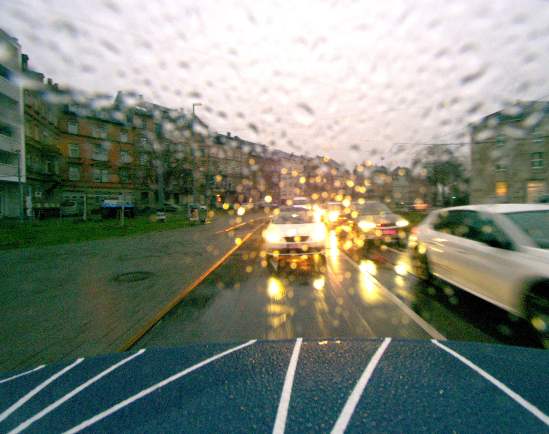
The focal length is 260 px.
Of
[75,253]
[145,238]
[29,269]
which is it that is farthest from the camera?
[145,238]

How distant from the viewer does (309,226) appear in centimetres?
841

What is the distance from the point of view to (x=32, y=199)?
33.7 meters

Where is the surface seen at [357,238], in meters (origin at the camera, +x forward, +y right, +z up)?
(9.42, 3.10, -0.79)

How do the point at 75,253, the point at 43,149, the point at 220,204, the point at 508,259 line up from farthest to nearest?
the point at 220,204 > the point at 43,149 > the point at 75,253 > the point at 508,259

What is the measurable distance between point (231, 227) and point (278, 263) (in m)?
12.2

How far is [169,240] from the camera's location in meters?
12.1

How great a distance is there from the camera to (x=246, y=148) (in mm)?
71521

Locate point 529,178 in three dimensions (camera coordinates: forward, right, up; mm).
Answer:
(31211, 33786, 4992)

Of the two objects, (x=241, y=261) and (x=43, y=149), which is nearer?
(x=241, y=261)

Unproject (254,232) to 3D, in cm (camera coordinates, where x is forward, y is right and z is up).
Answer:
(1590, -111, -93)

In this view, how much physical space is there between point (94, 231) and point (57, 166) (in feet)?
100

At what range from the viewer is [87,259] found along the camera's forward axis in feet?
26.5

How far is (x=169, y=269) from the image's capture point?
6984 millimetres

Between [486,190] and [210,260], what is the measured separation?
1652 inches

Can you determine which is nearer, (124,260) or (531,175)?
(124,260)

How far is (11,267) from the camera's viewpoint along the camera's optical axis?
23.6 feet

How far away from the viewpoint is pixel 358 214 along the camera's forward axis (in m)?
12.1

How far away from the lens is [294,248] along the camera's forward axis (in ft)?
22.8

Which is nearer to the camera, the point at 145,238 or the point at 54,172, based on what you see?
the point at 145,238

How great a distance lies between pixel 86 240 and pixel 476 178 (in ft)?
146

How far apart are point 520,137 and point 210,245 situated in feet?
140

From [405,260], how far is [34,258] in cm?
1053
